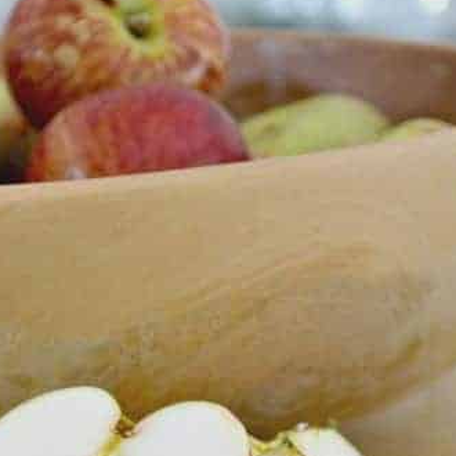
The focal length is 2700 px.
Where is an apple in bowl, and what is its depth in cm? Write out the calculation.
Pixel: (111, 31)
Edge pixels: (3, 44), (219, 17)
Size in pixels = √((219 − 3)² + (44 − 17)²) = 218 px
Physical size ≈ 6.9 cm
Depth = focal length × physical size ÷ size in pixels = 2700 × 6.9 ÷ 218 = 85.5 cm
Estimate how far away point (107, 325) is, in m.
0.716
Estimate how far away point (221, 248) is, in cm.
71.6
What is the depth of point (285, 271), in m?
0.726
